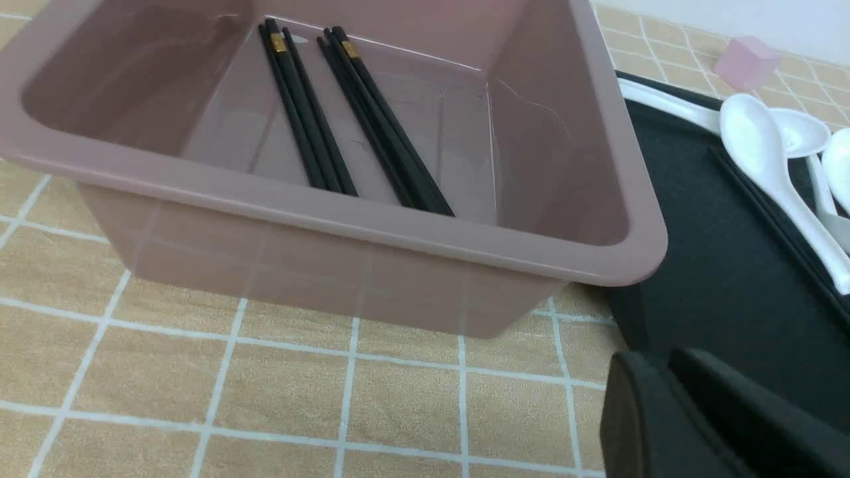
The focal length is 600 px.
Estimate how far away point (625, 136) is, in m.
0.249
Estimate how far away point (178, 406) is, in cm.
20.6
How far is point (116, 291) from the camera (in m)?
0.231
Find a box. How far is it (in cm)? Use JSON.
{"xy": [331, 220], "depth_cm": 17.2}
